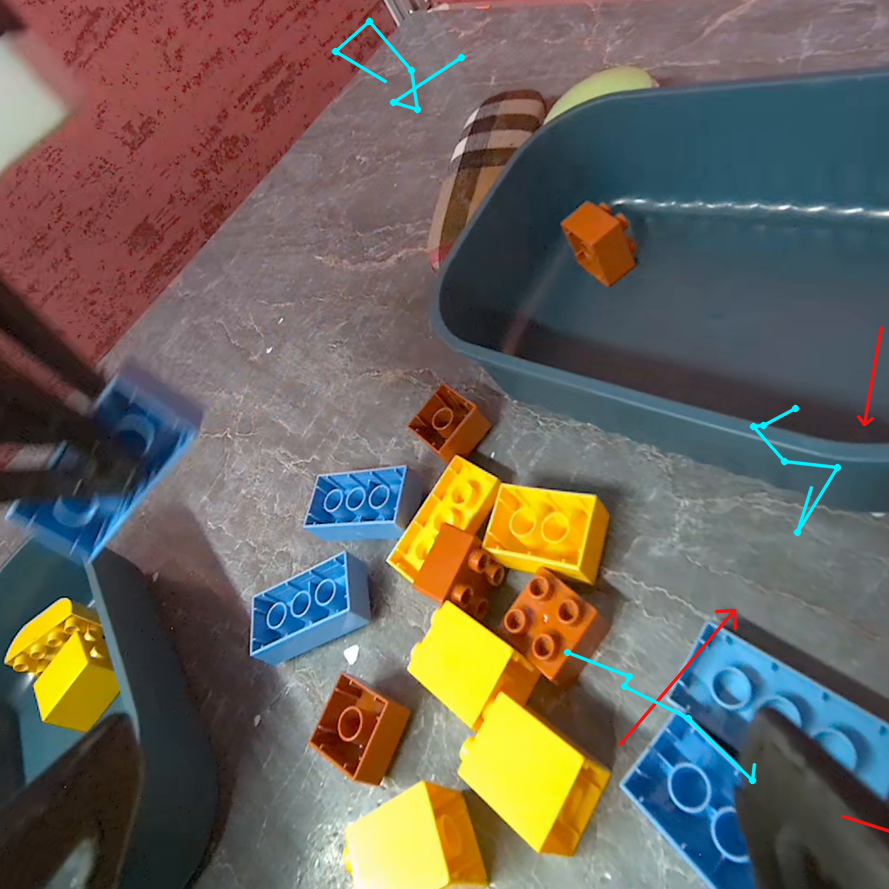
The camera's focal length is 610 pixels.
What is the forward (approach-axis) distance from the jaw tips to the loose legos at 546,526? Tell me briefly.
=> 15.8 centimeters in the pointing direction.
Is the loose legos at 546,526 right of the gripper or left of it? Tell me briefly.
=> My answer: right.
